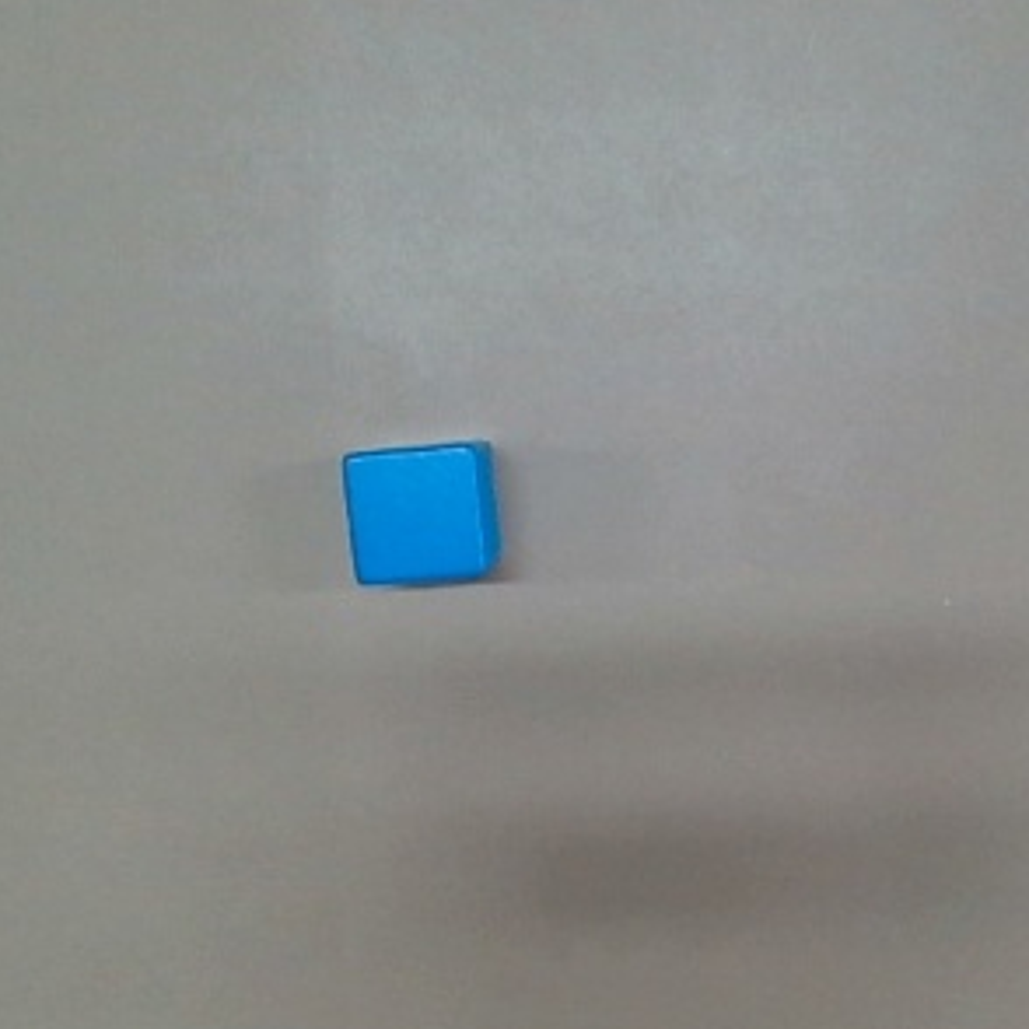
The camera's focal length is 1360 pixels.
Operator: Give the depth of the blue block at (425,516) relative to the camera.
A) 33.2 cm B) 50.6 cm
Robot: B
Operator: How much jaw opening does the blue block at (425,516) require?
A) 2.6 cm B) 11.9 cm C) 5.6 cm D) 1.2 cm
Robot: C
